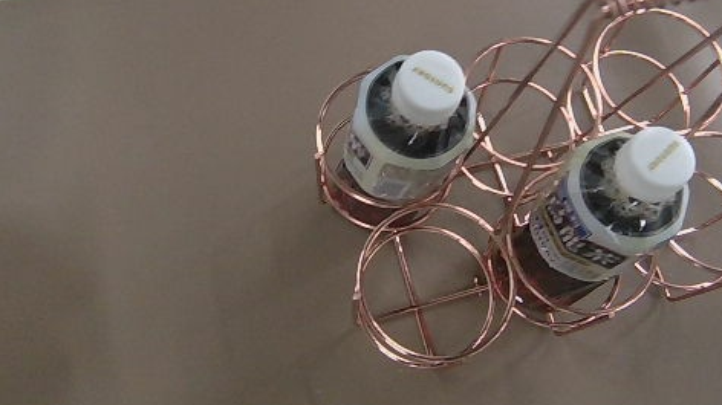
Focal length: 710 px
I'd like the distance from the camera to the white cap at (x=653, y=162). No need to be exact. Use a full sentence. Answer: In camera coordinates, the white cap at (x=653, y=162) has a depth of 314 mm.
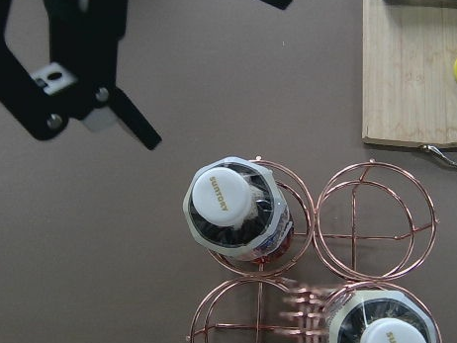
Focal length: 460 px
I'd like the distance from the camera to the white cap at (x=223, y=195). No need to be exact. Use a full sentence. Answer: In camera coordinates, the white cap at (x=223, y=195) has a depth of 265 mm.
